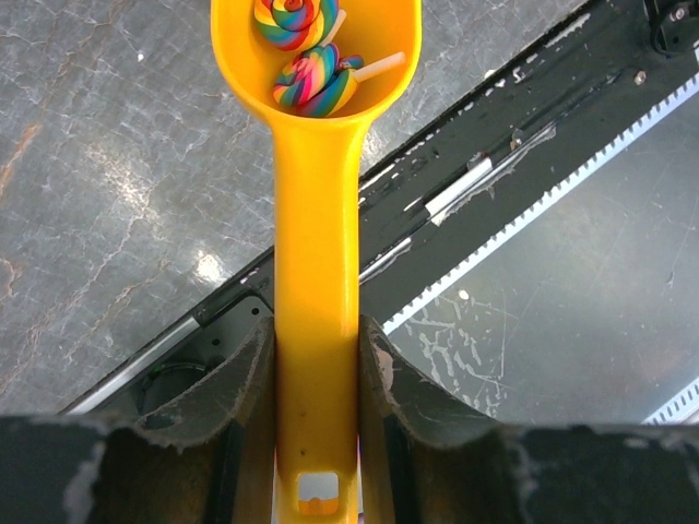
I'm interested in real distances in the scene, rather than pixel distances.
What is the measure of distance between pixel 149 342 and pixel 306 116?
294 millimetres

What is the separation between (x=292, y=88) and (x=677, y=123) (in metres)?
0.478

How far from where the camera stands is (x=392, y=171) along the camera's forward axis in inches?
15.26

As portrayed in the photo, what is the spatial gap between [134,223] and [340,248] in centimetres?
26.3

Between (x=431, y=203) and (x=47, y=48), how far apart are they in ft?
0.981

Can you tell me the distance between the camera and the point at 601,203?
466 mm

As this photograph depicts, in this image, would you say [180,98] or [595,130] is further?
[595,130]

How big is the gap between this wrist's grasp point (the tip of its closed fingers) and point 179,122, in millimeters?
236

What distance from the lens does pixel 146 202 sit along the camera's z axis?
0.332 m

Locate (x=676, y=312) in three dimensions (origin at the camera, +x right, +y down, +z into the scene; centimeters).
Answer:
(37.1, 5.8, 55.4)

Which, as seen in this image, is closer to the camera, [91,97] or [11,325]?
[91,97]

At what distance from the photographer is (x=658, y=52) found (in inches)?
16.90

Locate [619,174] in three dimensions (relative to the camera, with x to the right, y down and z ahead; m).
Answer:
(0.258, -0.084, 0.463)

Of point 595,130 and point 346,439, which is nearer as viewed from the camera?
point 346,439

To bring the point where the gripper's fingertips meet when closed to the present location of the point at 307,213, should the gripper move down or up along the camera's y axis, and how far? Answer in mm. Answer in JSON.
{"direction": "up", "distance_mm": 32}

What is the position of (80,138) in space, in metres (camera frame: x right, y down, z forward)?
(-0.181, -0.083, 0.306)

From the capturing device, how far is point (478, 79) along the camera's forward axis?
0.387 meters

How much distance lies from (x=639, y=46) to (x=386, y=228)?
27.7cm

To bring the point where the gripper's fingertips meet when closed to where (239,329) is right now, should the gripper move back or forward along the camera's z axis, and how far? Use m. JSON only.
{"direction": "forward", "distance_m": 0.229}

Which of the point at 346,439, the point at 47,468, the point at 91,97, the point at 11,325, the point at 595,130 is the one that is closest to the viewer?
the point at 47,468

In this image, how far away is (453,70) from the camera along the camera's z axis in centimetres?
37.7

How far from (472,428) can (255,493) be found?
0.128 feet

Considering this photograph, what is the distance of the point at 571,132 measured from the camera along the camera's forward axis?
0.429 meters

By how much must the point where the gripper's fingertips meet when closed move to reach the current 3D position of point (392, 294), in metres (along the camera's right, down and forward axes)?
(0.047, 0.009, 0.271)

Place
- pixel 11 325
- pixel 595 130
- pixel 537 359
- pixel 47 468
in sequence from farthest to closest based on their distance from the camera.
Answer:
pixel 537 359 → pixel 595 130 → pixel 11 325 → pixel 47 468

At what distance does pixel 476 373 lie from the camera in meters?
0.483

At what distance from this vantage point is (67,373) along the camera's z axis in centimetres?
35.1
